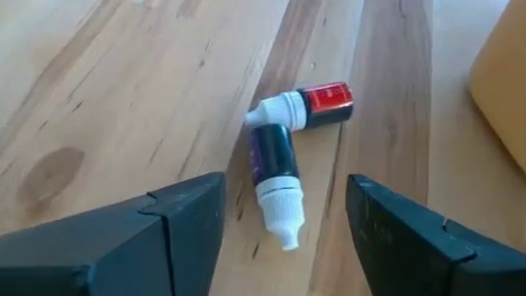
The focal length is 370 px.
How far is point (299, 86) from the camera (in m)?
0.185
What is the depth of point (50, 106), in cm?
16.2
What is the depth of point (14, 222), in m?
0.134
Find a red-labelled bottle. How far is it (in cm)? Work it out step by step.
Location: (313, 107)
Opposite edges: (245, 118), (352, 100)
Apparent size = √((352 − 245)² + (118 − 100)²) = 109 px
Physical size ≈ 4.9 cm
Distance from the camera = focal length × physical size ÷ apparent size = 370 × 4.9 ÷ 109 = 16.6 cm
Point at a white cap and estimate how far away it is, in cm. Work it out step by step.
Location: (278, 190)
Opposite edges: (275, 178), (294, 247)
Apparent size = √((294 − 275)² + (247 − 178)²) = 72 px
Physical size ≈ 2.7 cm
Distance from the camera = focal length × physical size ÷ apparent size = 370 × 2.7 ÷ 72 = 13.9 cm
